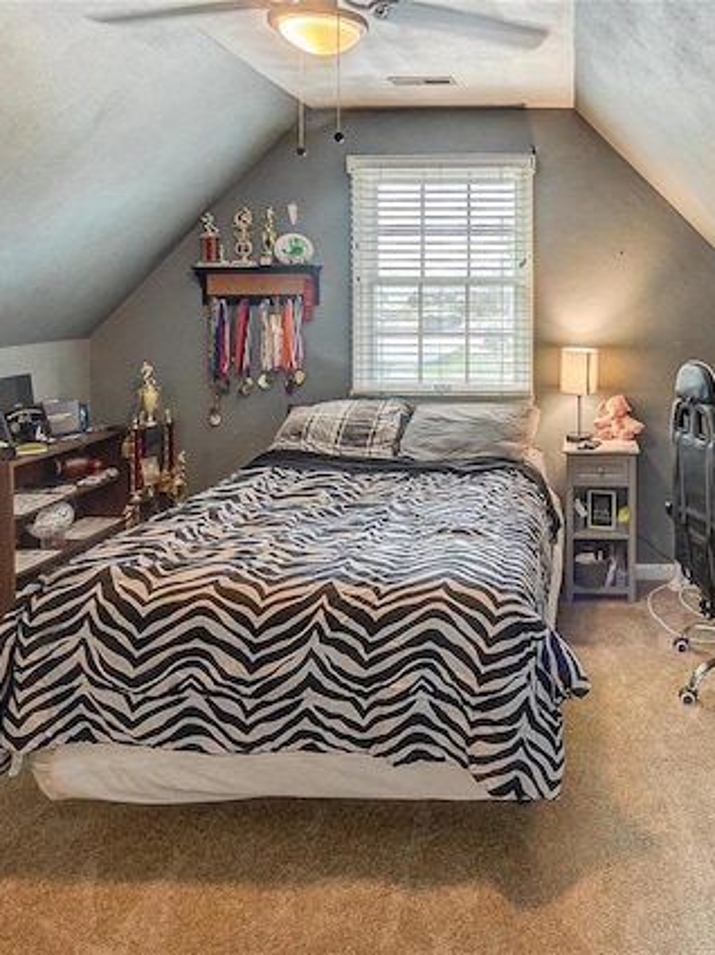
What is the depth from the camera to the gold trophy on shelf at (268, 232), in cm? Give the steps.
Edges: (271, 206), (267, 265)
True span across the line of sight ≈ 30.8 cm
Span in pixels = √((271 - 267)² + (265 - 206)²) = 59 px
Focal length ≈ 960 px
Distance = focal length · true span / span in pixels = 960 · 30.8 / 59 = 501.2 cm
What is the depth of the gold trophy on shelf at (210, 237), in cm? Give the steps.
Edges: (207, 211), (212, 263)
True span across the line of sight ≈ 27.4 cm
Span in pixels = √((212 - 207)² + (263 - 211)²) = 52 px
Distance = focal length · true span / span in pixels = 960 · 27.4 / 52 = 505.8 cm
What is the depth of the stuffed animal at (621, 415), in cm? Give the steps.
Edges: (593, 424), (643, 424)
True span across the line of sight ≈ 25.8 cm
Span in pixels = 643 - 593 = 50 px
Distance = focal length · true span / span in pixels = 960 · 25.8 / 50 = 495.4 cm
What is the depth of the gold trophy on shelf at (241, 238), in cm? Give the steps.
Edges: (242, 206), (243, 264)
True span across the line of sight ≈ 30.0 cm
Span in pixels = √((243 - 242)² + (264 - 206)²) = 58 px
Distance = focal length · true span / span in pixels = 960 · 30.0 / 58 = 496.6 cm
